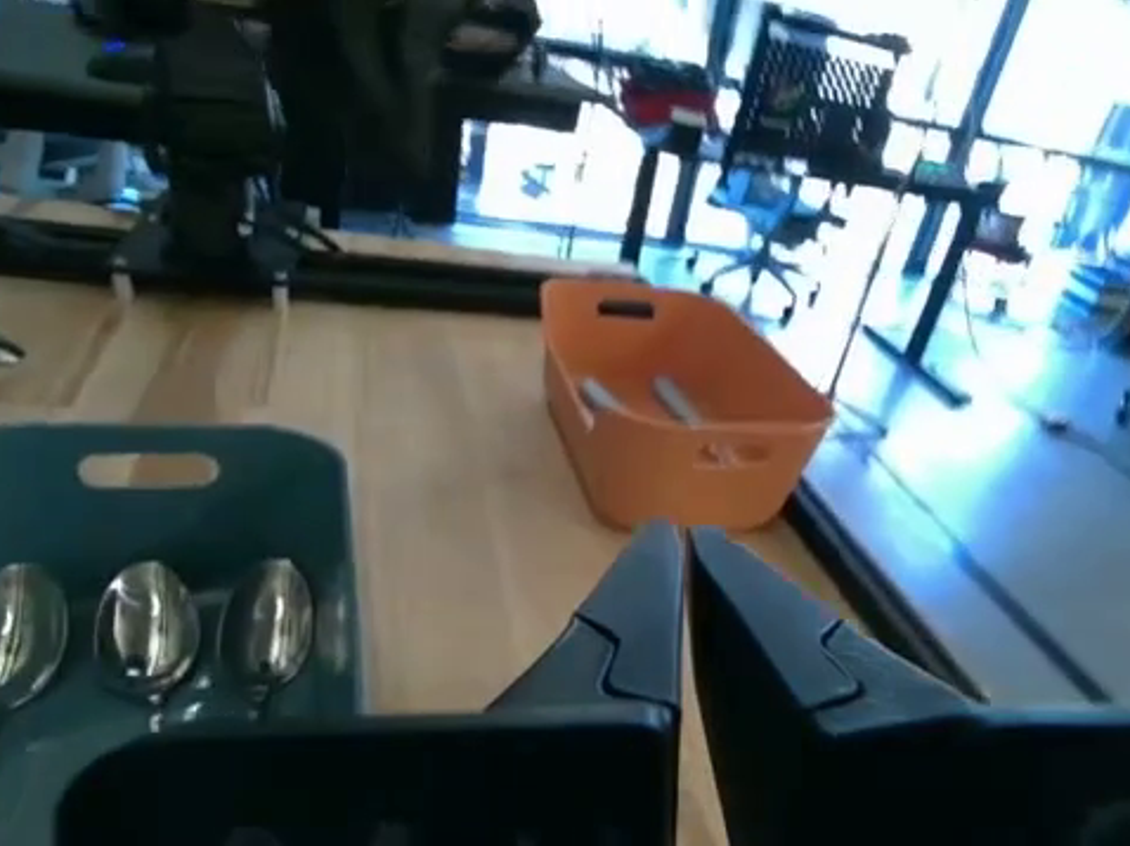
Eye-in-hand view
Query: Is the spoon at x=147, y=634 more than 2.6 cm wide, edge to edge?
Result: Yes.
